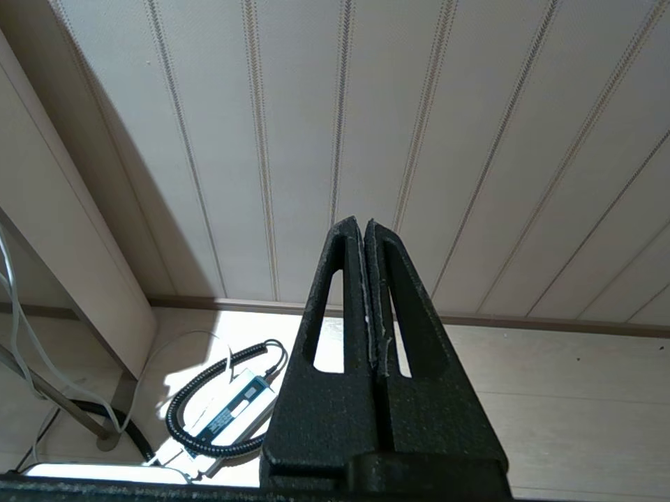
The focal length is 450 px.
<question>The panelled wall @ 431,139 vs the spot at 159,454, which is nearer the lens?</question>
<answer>The panelled wall @ 431,139 is the nearer one.</answer>
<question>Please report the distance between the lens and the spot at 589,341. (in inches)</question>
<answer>The spot at 589,341 sits about 44.0 in away.</answer>
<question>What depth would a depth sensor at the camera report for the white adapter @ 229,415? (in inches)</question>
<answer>37.1 in from the camera.</answer>
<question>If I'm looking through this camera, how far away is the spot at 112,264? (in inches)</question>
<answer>Looks like 34.0 in.</answer>
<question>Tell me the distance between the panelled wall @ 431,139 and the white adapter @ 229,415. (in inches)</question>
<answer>The distance is about 26.8 in.</answer>
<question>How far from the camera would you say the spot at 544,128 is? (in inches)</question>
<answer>Maybe 26.7 in.</answer>
